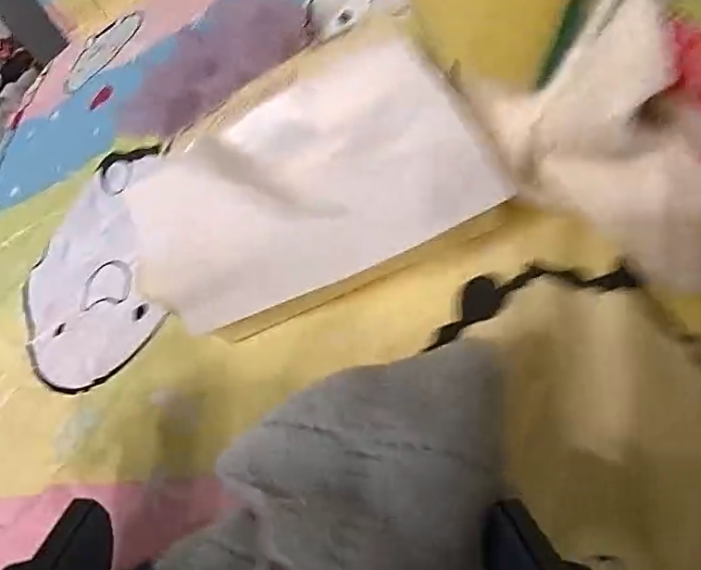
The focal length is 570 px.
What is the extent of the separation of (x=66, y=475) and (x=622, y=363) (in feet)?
0.80

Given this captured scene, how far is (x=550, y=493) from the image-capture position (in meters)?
0.14

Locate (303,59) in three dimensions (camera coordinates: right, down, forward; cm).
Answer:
(-1.6, -8.6, 20.5)

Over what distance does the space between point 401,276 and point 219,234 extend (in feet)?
0.22

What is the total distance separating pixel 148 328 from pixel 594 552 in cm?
21.5

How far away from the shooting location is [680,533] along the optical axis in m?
0.12

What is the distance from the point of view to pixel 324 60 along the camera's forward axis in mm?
190

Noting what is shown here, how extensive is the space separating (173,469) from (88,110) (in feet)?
1.10

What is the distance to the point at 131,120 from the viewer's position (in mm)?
289

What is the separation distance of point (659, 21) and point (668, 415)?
0.11 meters

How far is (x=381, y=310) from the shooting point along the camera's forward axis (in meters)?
0.20

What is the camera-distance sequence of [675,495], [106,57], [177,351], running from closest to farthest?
1. [675,495]
2. [177,351]
3. [106,57]

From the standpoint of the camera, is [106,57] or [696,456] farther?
[106,57]

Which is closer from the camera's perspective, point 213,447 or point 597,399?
point 597,399

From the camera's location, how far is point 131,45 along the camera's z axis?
44.2 cm

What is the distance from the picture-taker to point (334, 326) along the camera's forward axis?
205 mm

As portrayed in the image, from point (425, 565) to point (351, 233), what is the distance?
8.8 centimetres

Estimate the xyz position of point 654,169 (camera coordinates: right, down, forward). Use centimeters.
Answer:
(8.3, -3.4, 13.8)

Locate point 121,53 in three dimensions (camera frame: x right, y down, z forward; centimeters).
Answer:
(-19.5, -21.0, 44.5)

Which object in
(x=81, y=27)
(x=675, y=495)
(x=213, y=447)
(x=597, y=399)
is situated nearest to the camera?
(x=675, y=495)

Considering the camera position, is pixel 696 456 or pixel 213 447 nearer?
pixel 696 456

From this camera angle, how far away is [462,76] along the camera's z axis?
0.15 metres

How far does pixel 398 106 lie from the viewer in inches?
6.27
